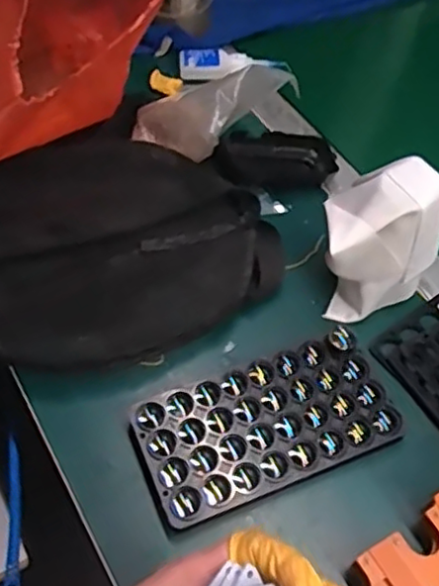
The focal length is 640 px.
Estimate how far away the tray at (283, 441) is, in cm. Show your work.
Endpoints: (147, 476), (377, 380)
Actual span ≈ 19.3 cm
Span in pixels = √((377 − 147)² + (476 − 380)²) = 249 px
Distance from the camera = focal length × actual span / span in pixels = 640 × 19.3 / 249 = 49.6 cm
